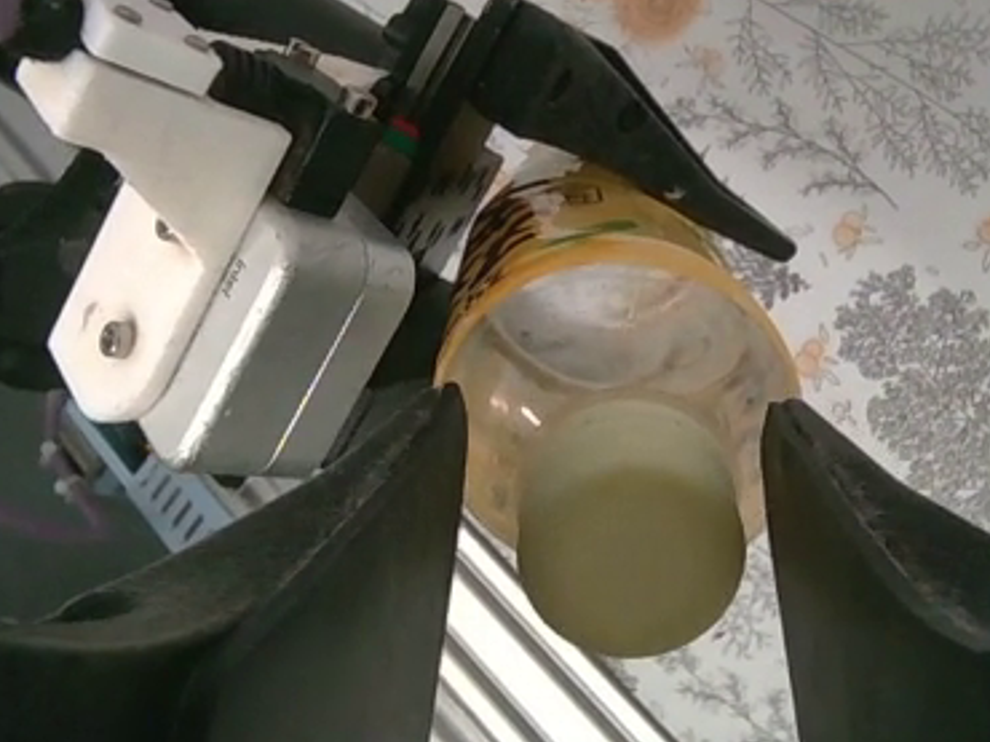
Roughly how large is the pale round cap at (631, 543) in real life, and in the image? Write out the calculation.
Actual size ≈ 3.4 cm
Endpoints: (631, 400), (631, 657)
Apparent size = 657 - 400 = 257 px
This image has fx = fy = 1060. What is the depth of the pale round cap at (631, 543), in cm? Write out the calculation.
Depth = focal length · actual size / apparent size = 1060 · 3.4 / 257 = 14.0 cm
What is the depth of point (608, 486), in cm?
13.8
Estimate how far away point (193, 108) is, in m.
0.131
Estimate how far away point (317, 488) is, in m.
0.103
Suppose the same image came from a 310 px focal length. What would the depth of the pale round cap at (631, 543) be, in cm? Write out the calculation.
Depth = focal length · actual size / apparent size = 310 · 3.4 / 257 = 4.1 cm
